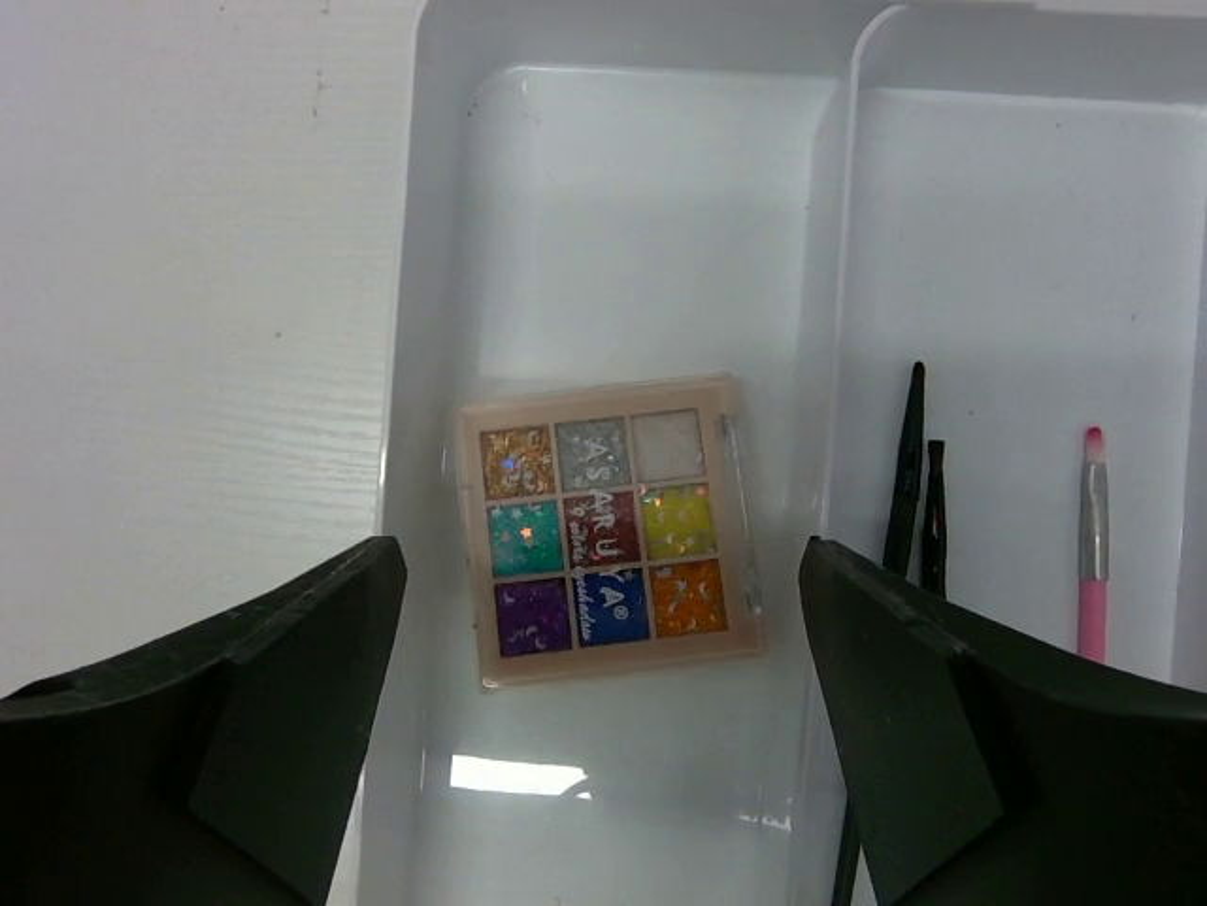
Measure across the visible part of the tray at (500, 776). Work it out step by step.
True size ≈ 20.6 cm
Opposite edges: (387, 452), (1189, 452)
Apparent size = 1189 − 387 = 802 px
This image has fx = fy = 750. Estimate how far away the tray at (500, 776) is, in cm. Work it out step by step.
Depth = focal length × true size ÷ apparent size = 750 × 20.6 ÷ 802 = 19.3 cm
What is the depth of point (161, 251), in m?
0.206
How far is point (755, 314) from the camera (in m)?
0.195
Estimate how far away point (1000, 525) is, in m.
0.190
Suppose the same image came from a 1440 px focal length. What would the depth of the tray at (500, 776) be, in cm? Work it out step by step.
Depth = focal length × true size ÷ apparent size = 1440 × 20.6 ÷ 802 = 37.0 cm
